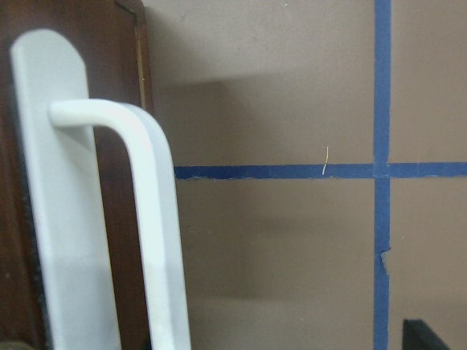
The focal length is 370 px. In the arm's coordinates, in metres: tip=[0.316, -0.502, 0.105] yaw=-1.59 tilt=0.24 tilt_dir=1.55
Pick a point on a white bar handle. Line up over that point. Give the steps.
White bar handle: pixel (153, 242)
Spot straight below the gripper: (312, 261)
Error right in the image ~ -0.036 m
Error up in the image ~ 0.046 m
Image right, in the arm's axes = (cos(yaw), sin(yaw)) = (cos(-1.59), sin(-1.59)) = (-0.019, -1.000)
Image up, in the arm's axes = (-sin(yaw), cos(yaw)) = (1.000, -0.019)
Move = error right * image right + error up * image up = -0.036 * (-0.019, -1.000) + 0.046 * (1.000, -0.019) = (0.047, 0.035) m
Target = tip + move = (0.316, -0.502) + (0.047, 0.035) = (0.363, -0.467) m
Distance to move = sqrt(0.047**2 + 0.035**2) = 0.059 m
Lined up already (within 0.02 m)? 0.059 >= 0.02, so no
